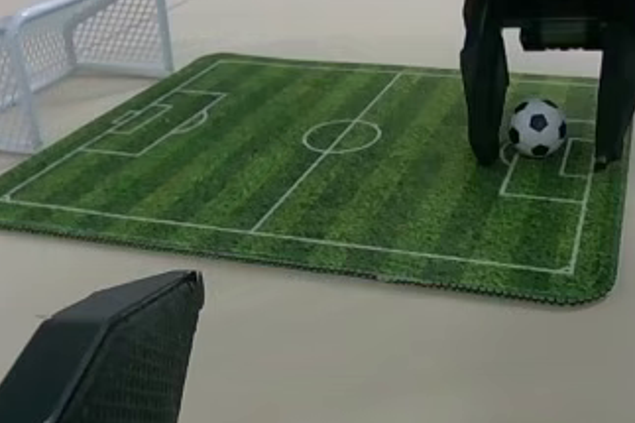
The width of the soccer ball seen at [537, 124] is 22 mm.
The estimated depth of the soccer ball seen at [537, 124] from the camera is 308 mm.
